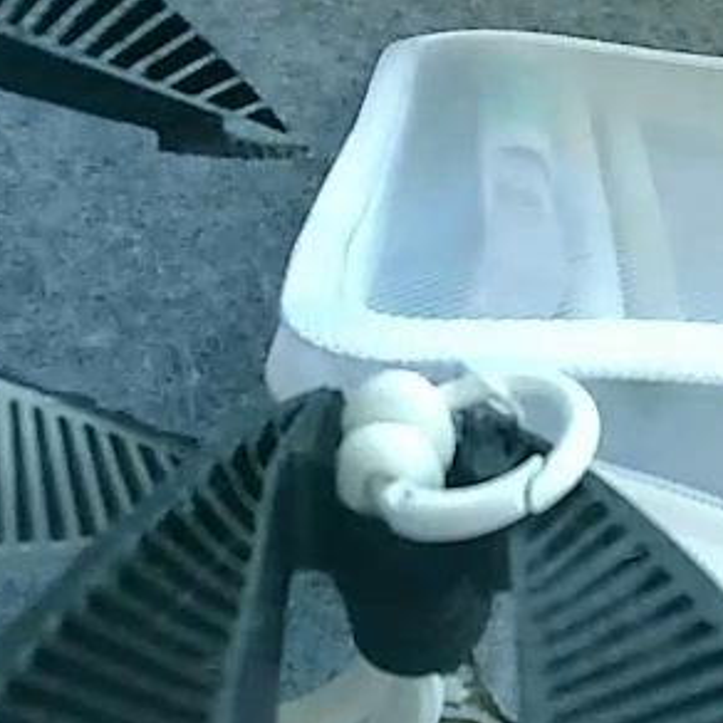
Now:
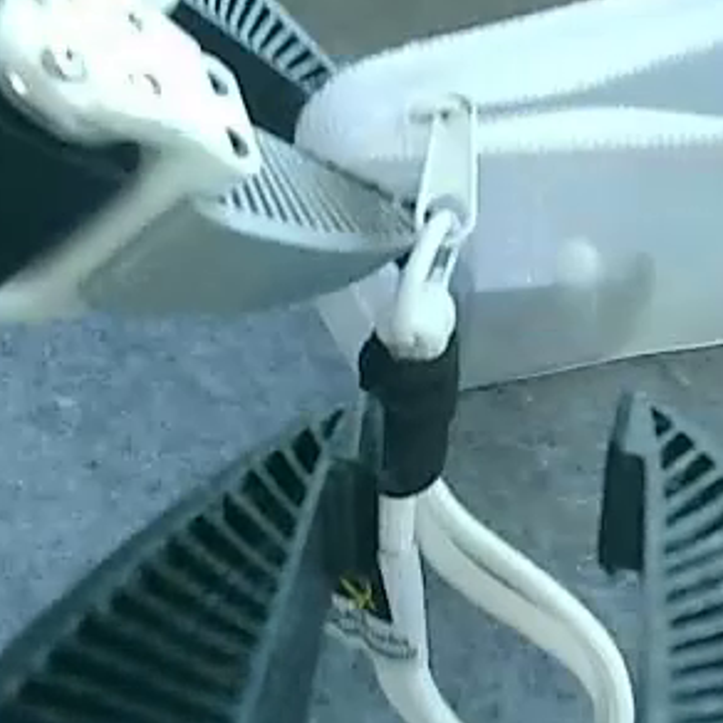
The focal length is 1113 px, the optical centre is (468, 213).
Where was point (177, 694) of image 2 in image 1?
on the gripper
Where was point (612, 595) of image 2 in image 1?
hidden
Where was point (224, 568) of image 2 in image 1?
on the gripper
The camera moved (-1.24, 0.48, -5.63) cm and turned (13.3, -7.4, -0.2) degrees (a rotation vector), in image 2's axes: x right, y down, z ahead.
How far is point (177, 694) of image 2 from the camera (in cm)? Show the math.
Match in image 1: it moves with the camera, so can't triangulate
Depth ≈ 8.7 cm
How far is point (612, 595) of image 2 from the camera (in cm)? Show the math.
Match in image 1: hidden, so can't triangulate
Depth ≈ 31.0 cm
